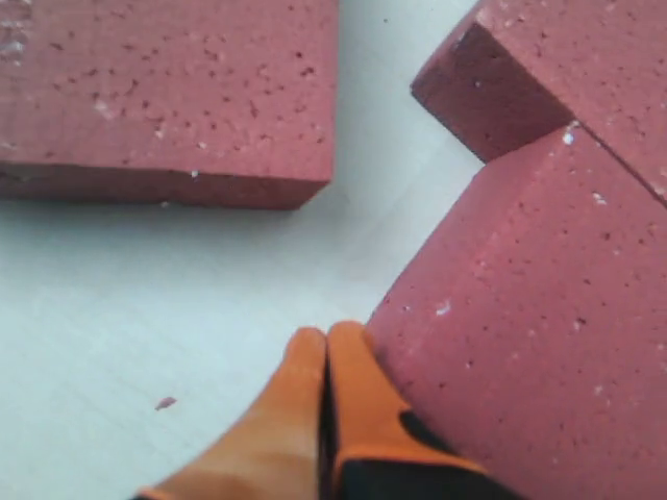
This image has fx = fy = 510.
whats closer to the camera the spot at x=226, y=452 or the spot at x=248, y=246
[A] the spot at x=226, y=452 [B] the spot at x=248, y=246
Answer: [A]
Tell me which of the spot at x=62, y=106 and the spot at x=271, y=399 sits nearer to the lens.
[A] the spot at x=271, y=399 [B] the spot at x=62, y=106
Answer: [A]
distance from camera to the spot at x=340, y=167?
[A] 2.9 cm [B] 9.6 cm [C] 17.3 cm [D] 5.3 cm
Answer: [C]
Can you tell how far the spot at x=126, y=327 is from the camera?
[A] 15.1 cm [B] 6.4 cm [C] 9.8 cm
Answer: [A]
